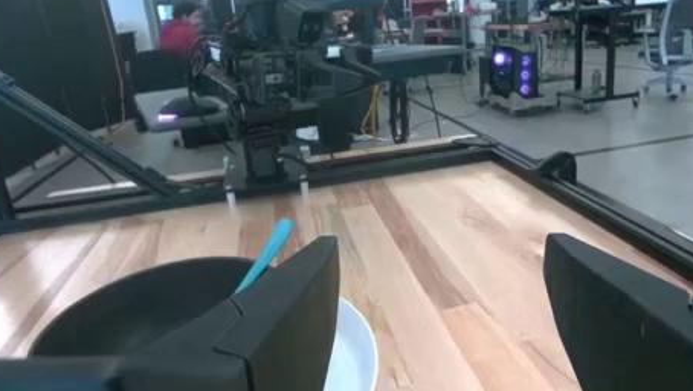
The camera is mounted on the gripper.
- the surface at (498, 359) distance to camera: 36.2cm
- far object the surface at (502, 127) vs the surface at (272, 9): the surface at (502, 127)
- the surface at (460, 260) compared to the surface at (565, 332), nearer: the surface at (565, 332)
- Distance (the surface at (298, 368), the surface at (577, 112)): 471.1cm
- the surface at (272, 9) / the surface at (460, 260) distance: 38.3cm
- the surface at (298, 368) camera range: 7.9cm
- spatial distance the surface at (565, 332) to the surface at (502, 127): 421.2cm
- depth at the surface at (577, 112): 423.7cm
